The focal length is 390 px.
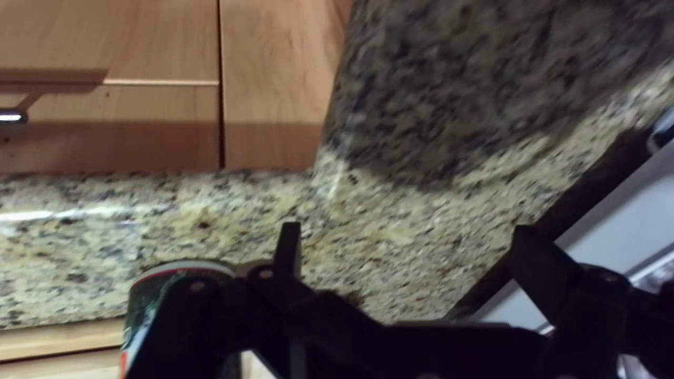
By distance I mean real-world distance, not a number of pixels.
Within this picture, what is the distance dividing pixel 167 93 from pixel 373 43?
255 mm

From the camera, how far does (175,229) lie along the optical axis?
27.3cm

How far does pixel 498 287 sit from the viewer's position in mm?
506

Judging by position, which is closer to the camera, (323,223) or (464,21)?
(464,21)

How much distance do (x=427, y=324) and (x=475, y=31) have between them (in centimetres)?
14.6

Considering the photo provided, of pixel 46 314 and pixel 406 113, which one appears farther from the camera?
pixel 46 314

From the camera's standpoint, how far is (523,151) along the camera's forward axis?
10.66 inches

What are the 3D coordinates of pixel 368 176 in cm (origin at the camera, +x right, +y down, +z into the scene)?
(2.2, -1.0, 26.2)

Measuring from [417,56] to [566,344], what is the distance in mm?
148

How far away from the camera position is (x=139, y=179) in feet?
0.851

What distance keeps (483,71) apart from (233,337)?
17.7 cm

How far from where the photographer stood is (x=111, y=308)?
0.351 meters

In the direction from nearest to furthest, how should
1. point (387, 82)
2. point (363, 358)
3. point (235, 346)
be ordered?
point (363, 358), point (235, 346), point (387, 82)

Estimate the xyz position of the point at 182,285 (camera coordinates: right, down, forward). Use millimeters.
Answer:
(-42, 26, 106)

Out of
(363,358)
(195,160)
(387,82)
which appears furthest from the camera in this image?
(195,160)

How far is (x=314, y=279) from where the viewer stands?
1.236 feet

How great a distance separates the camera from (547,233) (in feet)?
1.301

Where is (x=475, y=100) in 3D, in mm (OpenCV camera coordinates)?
(80, -52, 222)

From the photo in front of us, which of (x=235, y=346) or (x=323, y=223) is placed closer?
(x=235, y=346)

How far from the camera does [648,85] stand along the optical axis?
240mm

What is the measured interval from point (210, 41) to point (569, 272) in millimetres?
424

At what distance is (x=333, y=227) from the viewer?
0.305 metres

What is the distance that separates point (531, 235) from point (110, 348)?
1.320 feet
